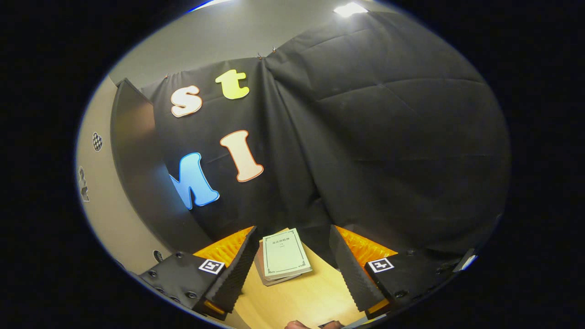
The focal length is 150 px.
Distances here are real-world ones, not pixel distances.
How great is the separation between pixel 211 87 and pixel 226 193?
2.311 ft

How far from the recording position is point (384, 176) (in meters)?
0.579

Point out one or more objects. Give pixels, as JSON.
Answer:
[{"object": "wooden table", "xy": [301, 299]}]

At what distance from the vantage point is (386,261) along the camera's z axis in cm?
6.0

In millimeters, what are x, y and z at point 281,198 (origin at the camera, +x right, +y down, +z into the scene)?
(-70, 203, 849)

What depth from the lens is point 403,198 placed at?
21.21 inches

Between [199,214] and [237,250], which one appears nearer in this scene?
[237,250]

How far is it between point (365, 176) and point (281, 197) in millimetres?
495

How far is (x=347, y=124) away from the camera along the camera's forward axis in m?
0.589

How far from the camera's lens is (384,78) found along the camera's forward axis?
1.236ft

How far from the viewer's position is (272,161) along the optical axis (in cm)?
81.8

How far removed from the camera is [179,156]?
0.557 metres

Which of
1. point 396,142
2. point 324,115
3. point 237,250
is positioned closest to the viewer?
point 237,250

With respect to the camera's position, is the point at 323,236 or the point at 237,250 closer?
the point at 237,250

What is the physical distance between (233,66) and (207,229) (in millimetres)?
1151

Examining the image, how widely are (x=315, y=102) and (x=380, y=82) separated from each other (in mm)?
341

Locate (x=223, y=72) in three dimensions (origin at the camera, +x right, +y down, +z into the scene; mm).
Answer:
(-449, -694, 663)

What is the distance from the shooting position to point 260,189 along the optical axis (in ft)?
2.582
